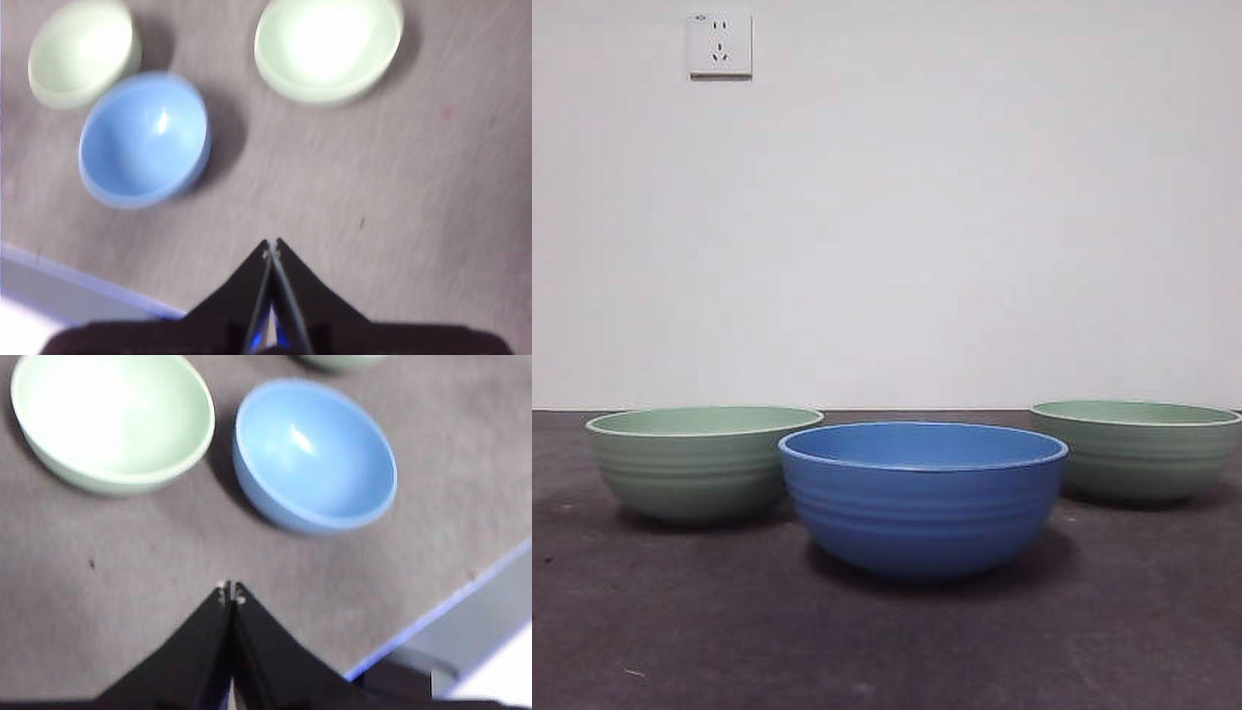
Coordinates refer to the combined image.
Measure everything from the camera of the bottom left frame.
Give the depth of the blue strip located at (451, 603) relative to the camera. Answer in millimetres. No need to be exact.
456
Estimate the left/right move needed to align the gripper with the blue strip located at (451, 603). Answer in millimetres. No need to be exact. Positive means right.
193
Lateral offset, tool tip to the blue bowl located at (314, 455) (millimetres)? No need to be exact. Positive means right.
76
